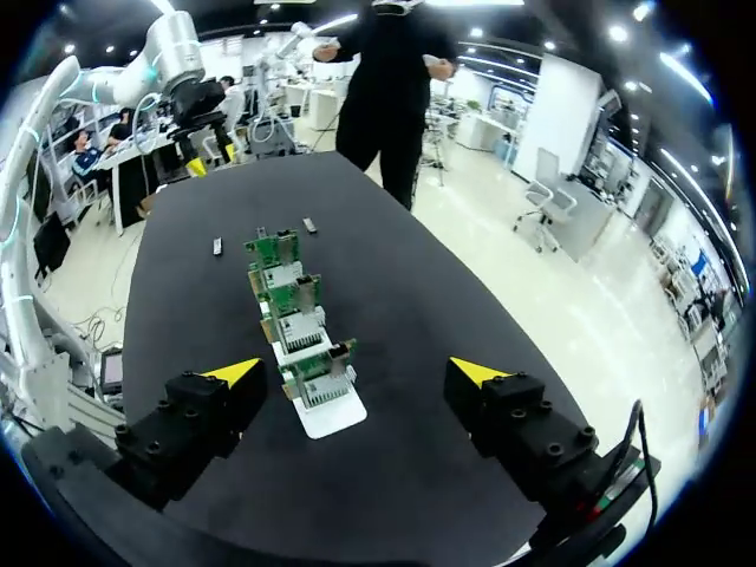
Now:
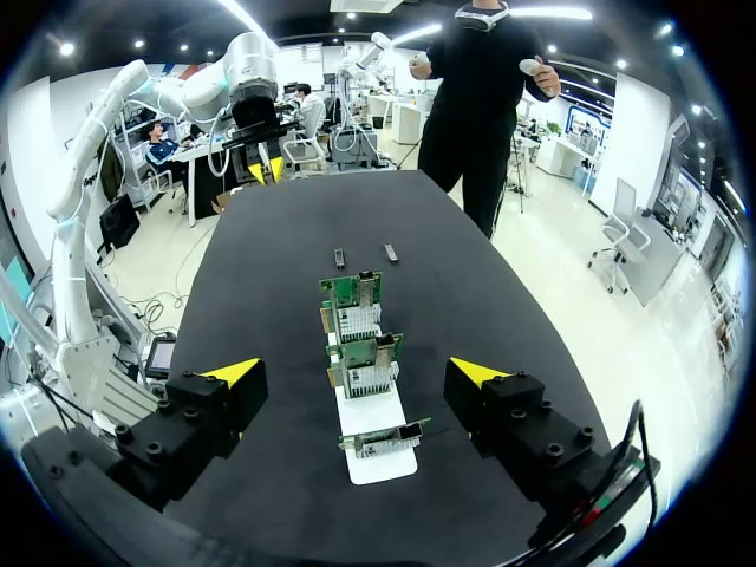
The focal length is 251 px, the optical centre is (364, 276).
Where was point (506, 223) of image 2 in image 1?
[426, 197]
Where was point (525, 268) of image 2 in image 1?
[448, 237]
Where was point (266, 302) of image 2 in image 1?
[201, 286]
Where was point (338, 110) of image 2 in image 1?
[256, 102]
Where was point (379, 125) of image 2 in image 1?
[297, 114]
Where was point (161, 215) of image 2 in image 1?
[89, 229]
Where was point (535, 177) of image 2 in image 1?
[455, 152]
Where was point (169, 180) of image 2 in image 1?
[94, 190]
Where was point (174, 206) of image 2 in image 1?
[101, 217]
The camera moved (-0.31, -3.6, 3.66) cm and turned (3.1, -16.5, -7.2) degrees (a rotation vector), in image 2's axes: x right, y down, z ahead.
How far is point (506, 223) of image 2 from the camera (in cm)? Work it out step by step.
In image 1: (426, 197)
Lens distortion: too large to triangulate
Depth by eye ≈ 201.5 cm
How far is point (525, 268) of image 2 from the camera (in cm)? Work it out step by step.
In image 1: (448, 237)
Lens distortion: too large to triangulate
Depth by eye ≈ 160.0 cm
